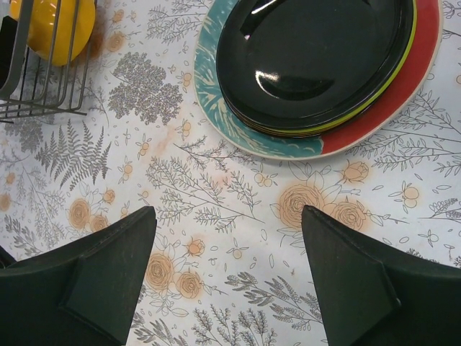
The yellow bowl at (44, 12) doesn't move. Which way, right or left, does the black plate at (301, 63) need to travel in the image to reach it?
left

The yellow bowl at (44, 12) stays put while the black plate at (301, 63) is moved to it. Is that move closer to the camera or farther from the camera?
farther

